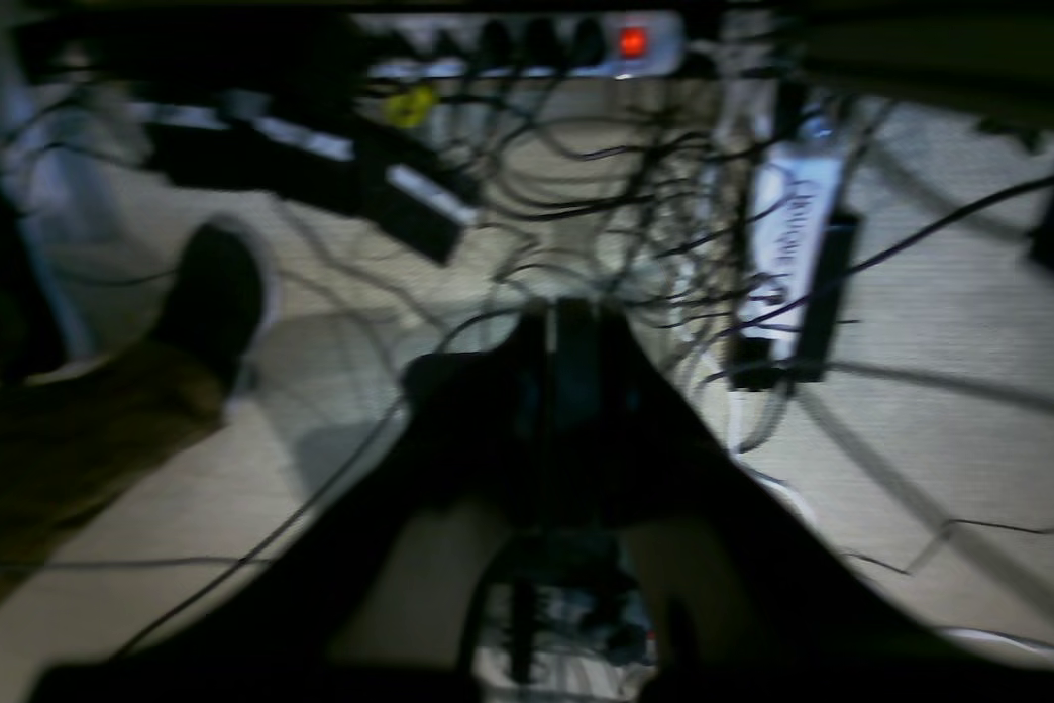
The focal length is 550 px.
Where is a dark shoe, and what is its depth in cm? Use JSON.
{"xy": [218, 311], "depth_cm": 69.3}
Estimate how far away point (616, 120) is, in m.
0.609
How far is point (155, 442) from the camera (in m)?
0.617
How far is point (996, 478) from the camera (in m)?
0.845
